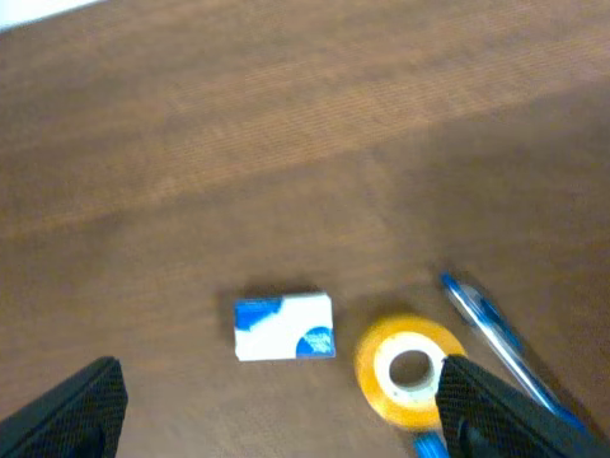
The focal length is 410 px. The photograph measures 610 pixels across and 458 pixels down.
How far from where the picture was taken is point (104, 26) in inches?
10.51

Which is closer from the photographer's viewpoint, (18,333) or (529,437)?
(529,437)

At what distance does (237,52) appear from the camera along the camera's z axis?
0.26 metres

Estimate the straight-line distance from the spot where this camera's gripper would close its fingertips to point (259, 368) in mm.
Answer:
150

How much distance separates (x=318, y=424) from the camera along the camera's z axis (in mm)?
231

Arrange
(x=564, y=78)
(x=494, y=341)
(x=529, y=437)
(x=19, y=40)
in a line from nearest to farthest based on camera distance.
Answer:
(x=529, y=437) → (x=494, y=341) → (x=564, y=78) → (x=19, y=40)

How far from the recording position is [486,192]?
0.786 ft

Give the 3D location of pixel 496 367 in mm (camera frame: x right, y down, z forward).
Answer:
(104, 75, 229)

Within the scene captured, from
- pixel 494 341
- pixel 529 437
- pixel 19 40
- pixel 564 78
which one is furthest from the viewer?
pixel 19 40

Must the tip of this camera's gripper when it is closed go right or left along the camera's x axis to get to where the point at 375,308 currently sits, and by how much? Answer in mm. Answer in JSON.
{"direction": "right", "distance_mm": 45}

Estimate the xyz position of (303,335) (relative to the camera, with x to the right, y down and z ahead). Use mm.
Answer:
(-1, 57, 220)

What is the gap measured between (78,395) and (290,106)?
21.1 cm

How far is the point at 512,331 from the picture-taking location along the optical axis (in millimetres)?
230

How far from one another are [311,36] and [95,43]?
143 millimetres

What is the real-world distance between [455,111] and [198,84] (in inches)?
6.20

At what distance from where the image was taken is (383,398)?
0.21 metres

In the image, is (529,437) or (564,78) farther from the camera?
(564,78)

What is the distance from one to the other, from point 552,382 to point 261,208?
18.7 cm

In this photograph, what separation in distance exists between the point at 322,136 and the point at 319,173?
2.3 cm

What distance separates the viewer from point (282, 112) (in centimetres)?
25.2

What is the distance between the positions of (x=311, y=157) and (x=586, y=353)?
7.28 inches

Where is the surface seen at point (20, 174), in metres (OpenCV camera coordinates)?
(-0.185, -0.035, 0.259)

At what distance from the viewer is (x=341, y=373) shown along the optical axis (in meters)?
0.23

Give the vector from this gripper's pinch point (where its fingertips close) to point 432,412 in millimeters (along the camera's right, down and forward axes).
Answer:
(70, 60, 117)

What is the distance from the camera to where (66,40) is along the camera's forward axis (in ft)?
0.88

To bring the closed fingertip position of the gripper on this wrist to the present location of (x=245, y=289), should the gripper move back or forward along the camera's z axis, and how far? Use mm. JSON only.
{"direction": "forward", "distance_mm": 147}

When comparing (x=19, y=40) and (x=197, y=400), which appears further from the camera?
(x=19, y=40)
